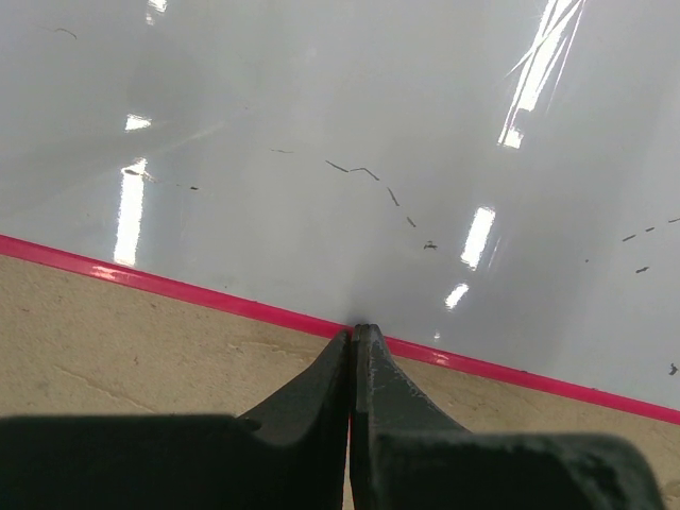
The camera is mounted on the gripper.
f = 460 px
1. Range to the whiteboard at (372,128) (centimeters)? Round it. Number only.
13
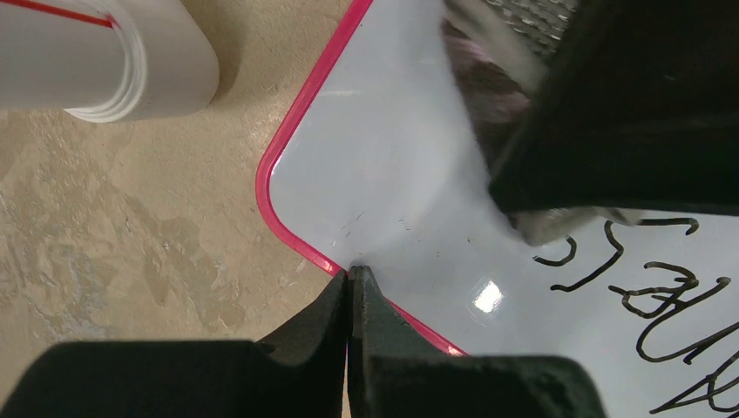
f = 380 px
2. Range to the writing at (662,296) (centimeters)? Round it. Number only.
14
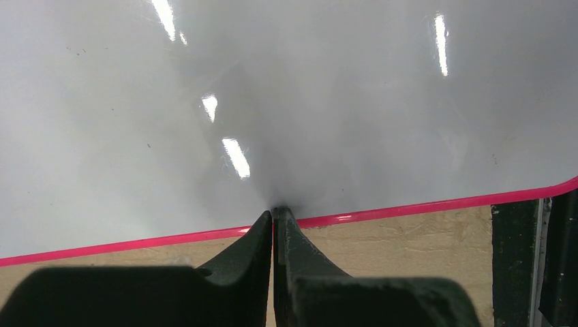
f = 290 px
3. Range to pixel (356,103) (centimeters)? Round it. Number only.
12
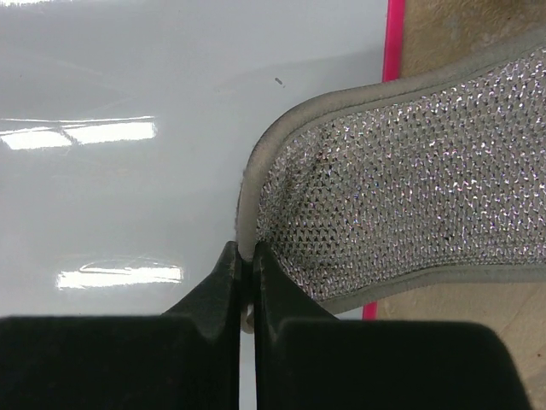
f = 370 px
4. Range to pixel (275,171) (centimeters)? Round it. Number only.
13
